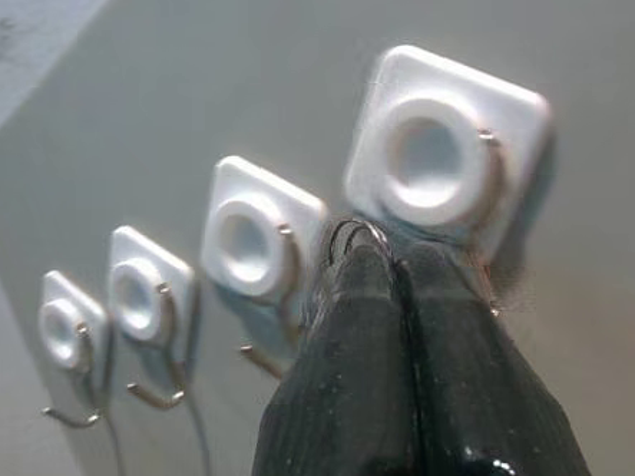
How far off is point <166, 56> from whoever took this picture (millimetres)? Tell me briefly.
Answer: In this image, the depth of point <166, 56> is roughly 179 millimeters.
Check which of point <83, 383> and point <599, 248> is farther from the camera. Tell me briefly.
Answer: As for point <83, 383> and point <599, 248>, the farther away is point <83, 383>.
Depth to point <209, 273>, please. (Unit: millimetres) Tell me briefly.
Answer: Point <209, 273> lies at roughly 178 millimeters from the camera.
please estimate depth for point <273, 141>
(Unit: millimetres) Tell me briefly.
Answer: From where the picture was taken, point <273, 141> is about 160 millimeters away.
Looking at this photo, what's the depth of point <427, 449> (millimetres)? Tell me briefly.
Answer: Along the camera's viewing axis, point <427, 449> is 60 millimeters out.
